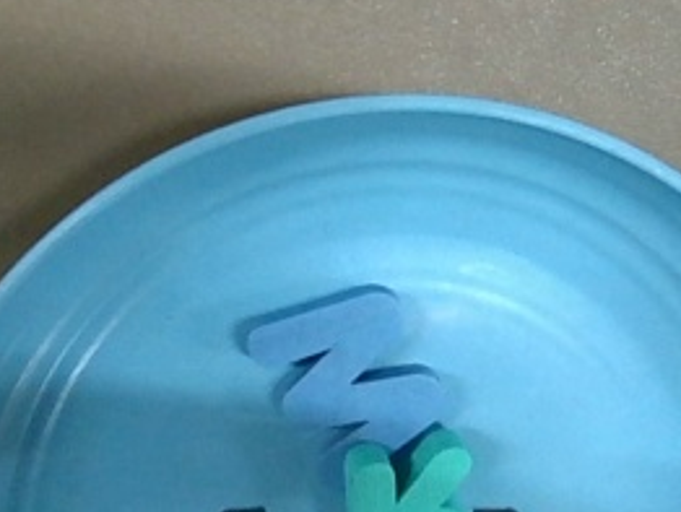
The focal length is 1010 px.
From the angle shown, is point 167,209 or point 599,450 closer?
point 167,209

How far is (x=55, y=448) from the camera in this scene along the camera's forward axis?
0.21m

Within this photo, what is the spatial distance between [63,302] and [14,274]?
0.044ft

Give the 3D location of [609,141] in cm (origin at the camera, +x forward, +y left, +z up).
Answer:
(18.9, -5.2, 2.2)

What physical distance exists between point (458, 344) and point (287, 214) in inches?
1.80

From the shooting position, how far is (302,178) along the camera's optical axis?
0.20 metres

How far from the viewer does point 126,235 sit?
19.4 cm

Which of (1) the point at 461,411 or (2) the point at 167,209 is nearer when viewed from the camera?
(2) the point at 167,209

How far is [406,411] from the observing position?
0.21 m

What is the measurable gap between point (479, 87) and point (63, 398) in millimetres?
105

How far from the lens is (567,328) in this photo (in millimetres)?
212

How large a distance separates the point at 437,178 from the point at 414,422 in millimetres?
52

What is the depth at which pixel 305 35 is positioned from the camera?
0.675ft

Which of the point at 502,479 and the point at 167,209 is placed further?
the point at 502,479

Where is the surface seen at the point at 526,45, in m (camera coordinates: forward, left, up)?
(0.208, -0.039, 0.044)

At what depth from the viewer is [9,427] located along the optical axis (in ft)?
0.67

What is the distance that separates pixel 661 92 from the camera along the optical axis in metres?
0.21

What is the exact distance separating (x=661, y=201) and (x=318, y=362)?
3.01 inches

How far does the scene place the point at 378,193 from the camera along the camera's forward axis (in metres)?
0.20

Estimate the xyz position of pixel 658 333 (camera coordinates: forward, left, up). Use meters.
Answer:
(0.210, -0.068, -0.017)

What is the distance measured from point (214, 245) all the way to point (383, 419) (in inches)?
1.98
